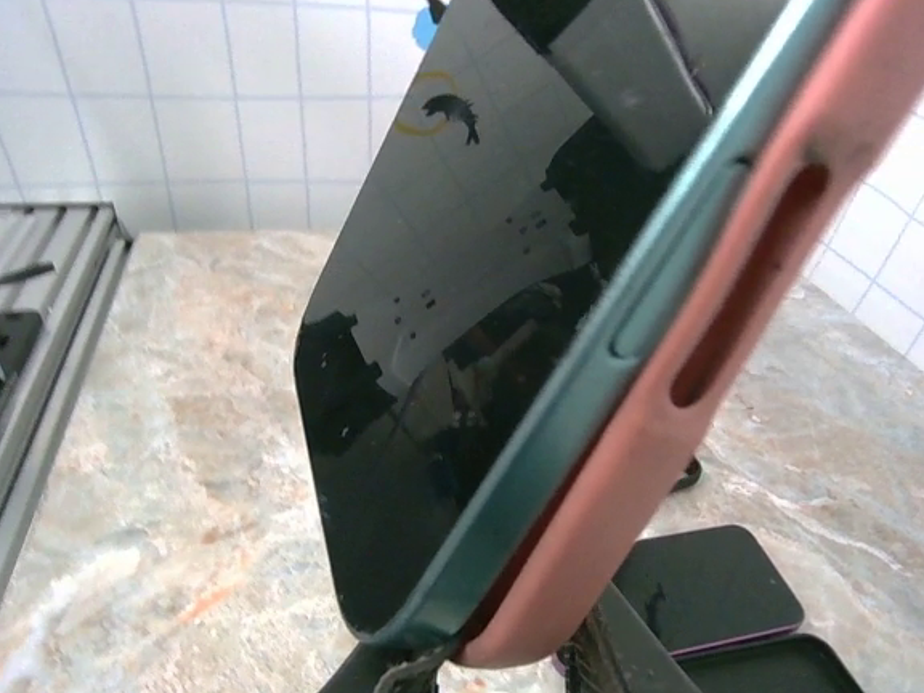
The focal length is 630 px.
**need to line up on the black case at pixel (777, 692), how much each way
I need it in cm.**
right by 13.9 centimeters; down by 21.3 centimeters

**How much further along its pointing direction must the tool tip go to reach the level of the black case at pixel (777, 692) (cm)?**
14.2 centimeters

